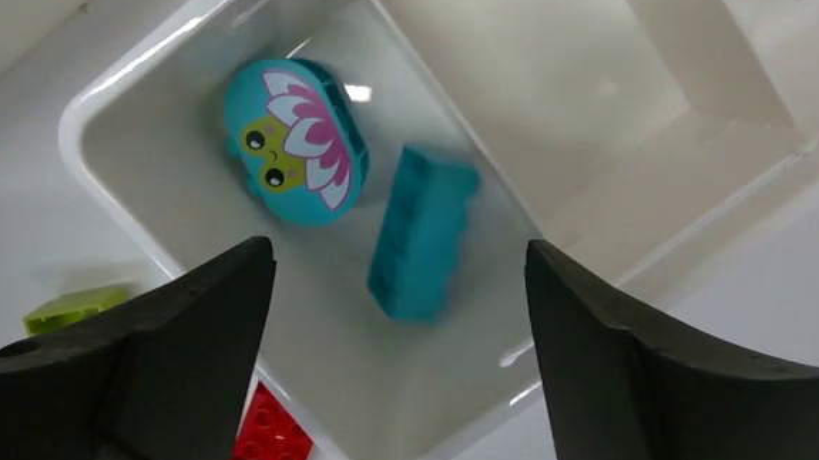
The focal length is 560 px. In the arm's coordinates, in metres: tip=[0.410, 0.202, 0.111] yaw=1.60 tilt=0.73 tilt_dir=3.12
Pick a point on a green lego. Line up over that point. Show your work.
Green lego: at (71, 306)
Going straight down, the gripper lands at: (397, 206)
Offset right in the image ≈ -0.131 m
Offset up in the image ≈ -0.041 m
Image right, in the arm's axes = (cos(yaw), sin(yaw)) = (cos(1.60), sin(1.60)) = (-0.029, 1.000)
Image up, in the arm's axes = (-sin(yaw), cos(yaw)) = (-1.000, -0.029)
Move = offset right × image right + offset up × image up = -0.131 × (-0.029, 1.000) + (-0.041) × (-1.000, -0.029) = (0.045, -0.130) m
New position = tip + move = (0.410, 0.202) + (0.045, -0.130) = (0.455, 0.072) m
Length of the move = √(0.045² + (-0.130)²) = 0.138 m
Already lined up (within 0.02 m)? 0.138 ≥ 0.02, so no
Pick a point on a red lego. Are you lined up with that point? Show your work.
Red lego: at (271, 452)
Going straight down, the gripper lands at: (397, 206)
Offset right in the image ≈ -0.055 m
Offset up in the image ≈ -0.109 m
Image right, in the arm's axes = (cos(yaw), sin(yaw)) = (cos(1.60), sin(1.60)) = (-0.029, 1.000)
Image up, in the arm's axes = (-sin(yaw), cos(yaw)) = (-1.000, -0.029)
Move = offset right × image right + offset up × image up = -0.055 × (-0.029, 1.000) + (-0.109) × (-1.000, -0.029) = (0.111, -0.052) m
New position = tip + move = (0.410, 0.202) + (0.111, -0.052) = (0.521, 0.150) m
Length of the move = √(0.111² + (-0.052)²) = 0.123 m
Lined up (within 0.02 m)? 0.123 ≥ 0.02, so no
